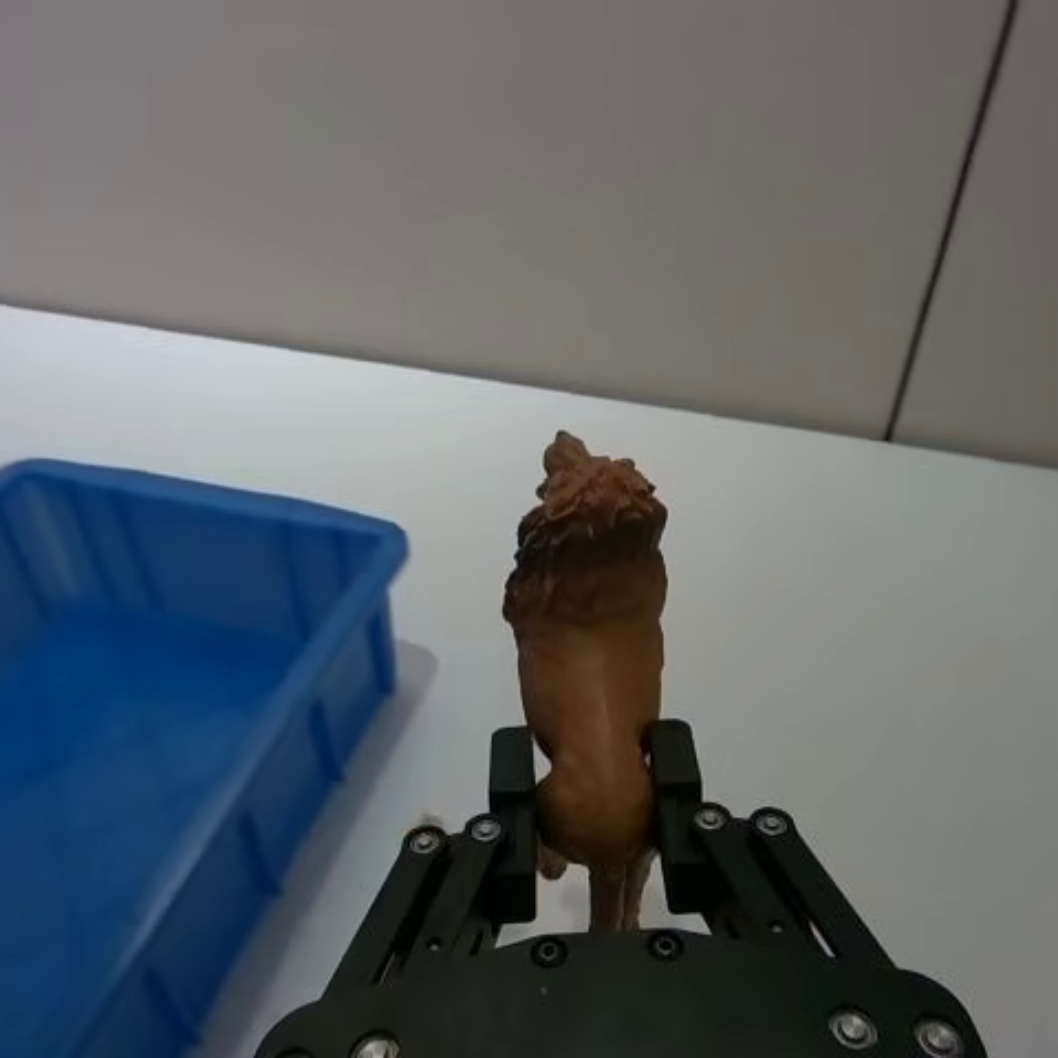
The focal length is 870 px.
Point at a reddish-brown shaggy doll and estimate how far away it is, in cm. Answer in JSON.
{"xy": [591, 631], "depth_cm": 17.0}
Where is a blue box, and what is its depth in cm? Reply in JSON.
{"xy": [153, 516], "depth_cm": 35.0}
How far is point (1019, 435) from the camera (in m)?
0.510
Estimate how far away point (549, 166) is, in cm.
49.0
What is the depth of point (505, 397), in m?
0.555
